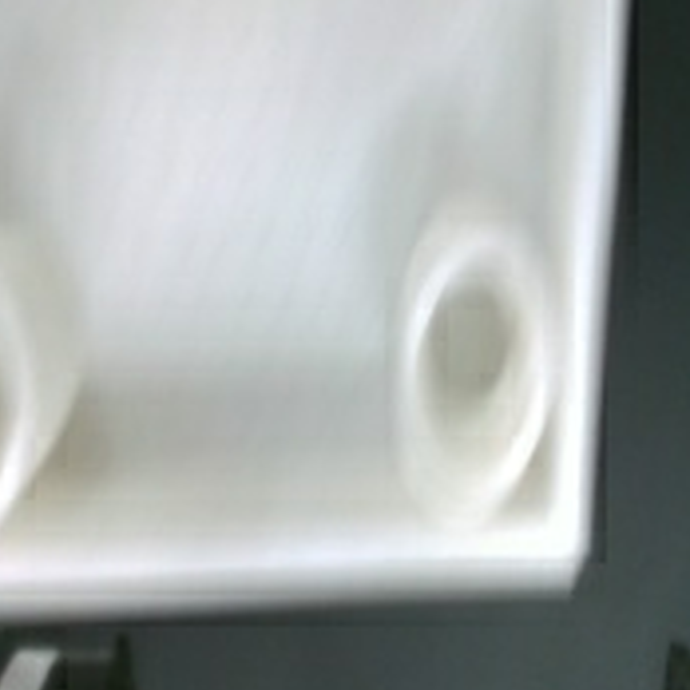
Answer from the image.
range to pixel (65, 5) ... 17 centimeters
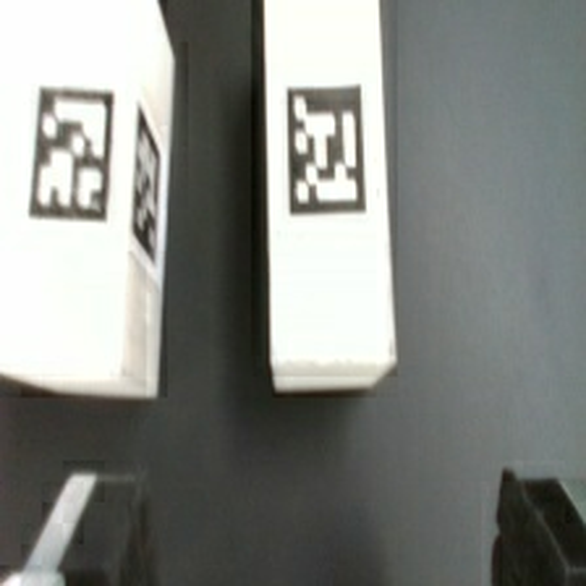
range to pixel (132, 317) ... 10 centimeters
